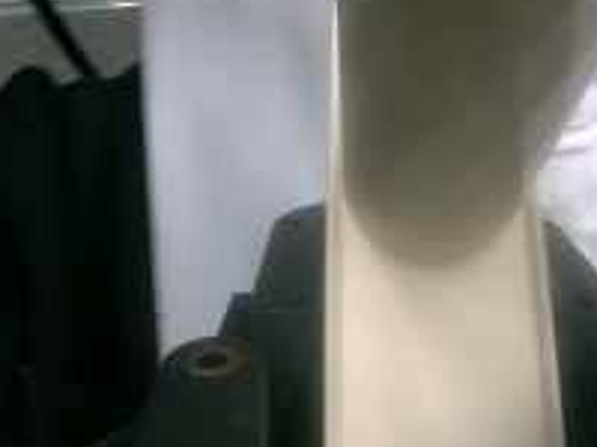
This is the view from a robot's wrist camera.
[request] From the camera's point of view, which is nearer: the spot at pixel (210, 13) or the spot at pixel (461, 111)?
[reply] The spot at pixel (461, 111).
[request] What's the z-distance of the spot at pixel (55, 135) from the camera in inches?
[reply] 11.9in.
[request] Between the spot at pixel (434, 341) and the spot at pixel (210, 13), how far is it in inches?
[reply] 9.8in.
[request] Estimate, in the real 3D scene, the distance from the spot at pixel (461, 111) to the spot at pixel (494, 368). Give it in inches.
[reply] 1.2in.
